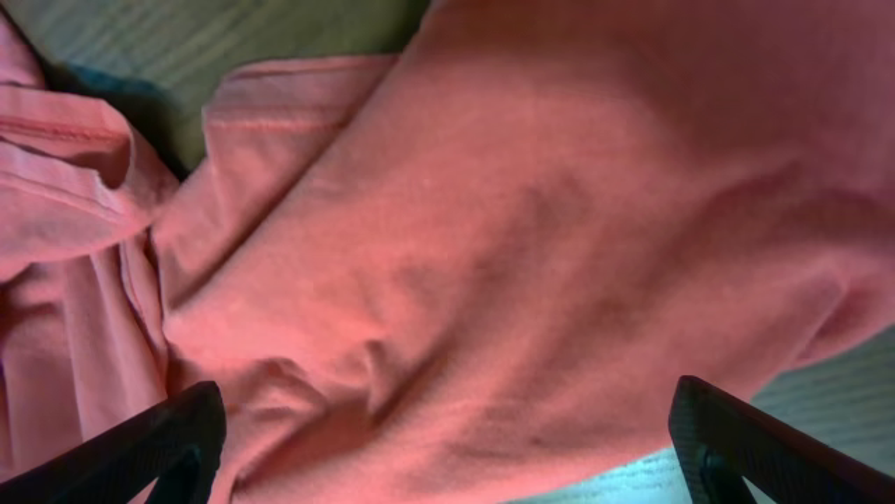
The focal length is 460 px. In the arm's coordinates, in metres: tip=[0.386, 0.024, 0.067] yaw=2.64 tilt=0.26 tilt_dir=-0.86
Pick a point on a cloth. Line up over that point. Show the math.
Cloth: at (532, 238)
Where the gripper would land: (492, 287)
Error right in the image ≈ 0.012 m
Error up in the image ≈ 0.016 m
Image right, in the arm's axes = (cos(yaw), sin(yaw)) = (cos(2.64), sin(2.64)) = (-0.877, 0.481)
Image up, in the arm's axes = (-sin(yaw), cos(yaw)) = (-0.481, -0.877)
Move = error right · image right + error up · image up = 0.012 · (-0.877, 0.481) + 0.016 · (-0.481, -0.877) = (-0.018, -0.008) m
New position = tip + move = (0.386, 0.024) + (-0.018, -0.008) = (0.368, 0.016) m
Distance to move = √((-0.018)² + (-0.008)²) = 0.01970 m
Already lined up (within 0.02 m)? 0.01970 < 0.02, so yes
